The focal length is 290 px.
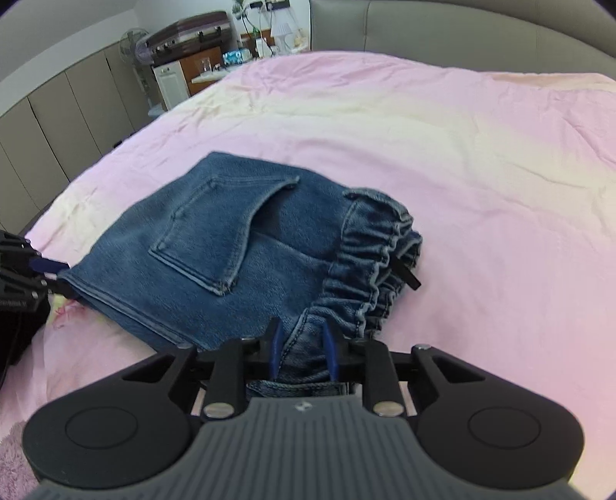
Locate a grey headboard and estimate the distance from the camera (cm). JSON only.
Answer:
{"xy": [462, 35], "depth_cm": 60.4}

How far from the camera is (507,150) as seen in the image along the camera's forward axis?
329mm

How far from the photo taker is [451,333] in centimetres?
19.2

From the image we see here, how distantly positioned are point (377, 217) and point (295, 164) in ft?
0.725

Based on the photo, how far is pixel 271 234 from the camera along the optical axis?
23.1 centimetres

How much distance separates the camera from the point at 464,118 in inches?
15.66

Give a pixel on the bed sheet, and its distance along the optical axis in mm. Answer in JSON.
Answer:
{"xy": [462, 173], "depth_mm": 315}

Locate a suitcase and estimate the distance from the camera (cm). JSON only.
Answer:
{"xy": [188, 30], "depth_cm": 112.0}

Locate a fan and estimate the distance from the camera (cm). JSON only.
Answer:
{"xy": [131, 42], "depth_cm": 153.0}

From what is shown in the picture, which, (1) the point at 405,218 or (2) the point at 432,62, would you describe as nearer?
(1) the point at 405,218

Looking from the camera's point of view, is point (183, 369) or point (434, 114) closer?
point (183, 369)

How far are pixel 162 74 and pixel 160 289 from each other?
180.4cm

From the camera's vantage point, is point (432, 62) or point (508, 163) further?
point (432, 62)

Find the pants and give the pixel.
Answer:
[231,250]

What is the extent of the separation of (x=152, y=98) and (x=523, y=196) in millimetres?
2868

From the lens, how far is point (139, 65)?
176.8 cm

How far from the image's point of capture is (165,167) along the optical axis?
426 millimetres

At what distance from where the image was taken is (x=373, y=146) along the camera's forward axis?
372mm

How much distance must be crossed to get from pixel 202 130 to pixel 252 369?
21.31 inches

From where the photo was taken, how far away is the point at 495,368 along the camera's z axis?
16.6 centimetres

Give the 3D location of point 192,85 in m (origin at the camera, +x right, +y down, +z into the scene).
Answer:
(-0.642, -0.963, 1.294)

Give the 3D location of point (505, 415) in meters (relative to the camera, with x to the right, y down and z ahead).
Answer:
(0.045, 0.036, 0.046)
